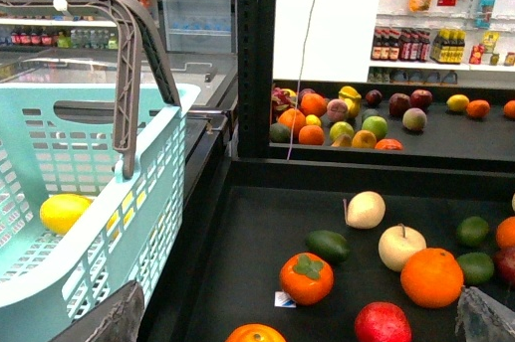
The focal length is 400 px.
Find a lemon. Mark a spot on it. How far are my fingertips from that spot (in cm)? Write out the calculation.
Where the fingertips would meet: pixel (300, 296), depth ≈ 10.2 cm
Lemon: pixel (66, 214), depth ≈ 52.0 cm
Forward = object depth - fingertip depth = 52.0 - 10.2 = 41.8 cm
Right of the fingertips ≈ -27.1 cm
Down from the fingertips ≈ -2.0 cm
Straight-line distance = sqrt(forward^2 + right^2 + down^2) = sqrt(41.8^2 + (-27.1)^2 + (-2.0)^2) = 49.9 cm
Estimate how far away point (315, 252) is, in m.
0.747
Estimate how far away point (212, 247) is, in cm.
78.4
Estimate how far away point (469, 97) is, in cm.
163.1
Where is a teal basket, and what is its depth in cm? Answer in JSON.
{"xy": [97, 258], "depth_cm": 27.1}
